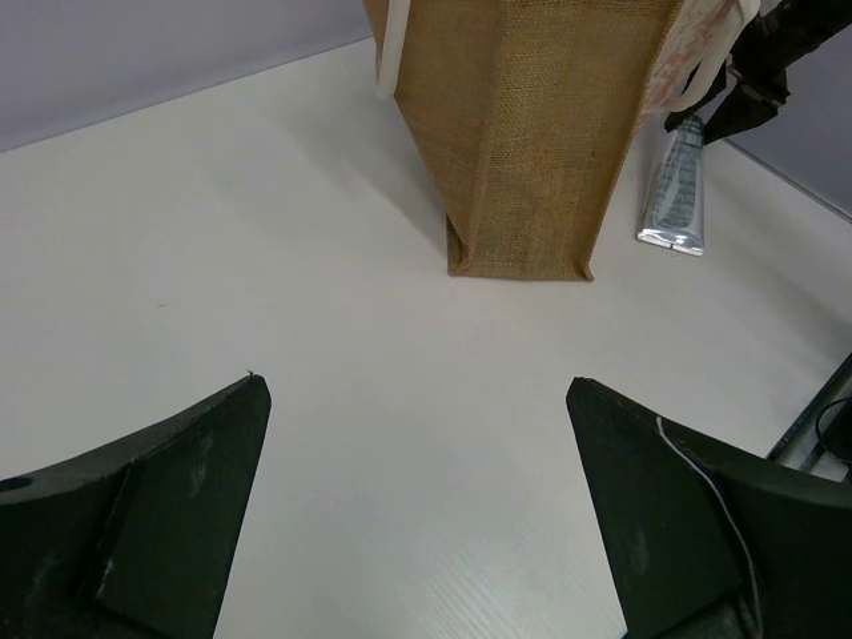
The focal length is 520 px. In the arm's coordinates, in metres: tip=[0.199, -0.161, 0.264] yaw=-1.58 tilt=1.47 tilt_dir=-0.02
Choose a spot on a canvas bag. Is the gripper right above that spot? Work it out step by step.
Canvas bag: pixel (519, 93)
Where the gripper would land: (384, 561)
Error right in the picture ≈ 0.076 m
Error up in the picture ≈ 0.292 m
Picture right, in the arm's axes = (cos(yaw), sin(yaw)) = (cos(-1.58), sin(-1.58)) = (-0.009, -1.000)
Picture up, in the arm's axes = (-sin(yaw), cos(yaw)) = (1.000, -0.009)
Move = error right × picture right + error up × picture up = 0.076 × (-0.009, -1.000) + 0.292 × (1.000, -0.009) = (0.291, -0.079) m
Goal = tip + move = (0.199, -0.161) + (0.291, -0.079) = (0.490, -0.240) m
Length of the move = √(0.291² + (-0.079)²) = 0.302 m
Lined up (within 0.02 m)? 0.302 ≥ 0.02, so no
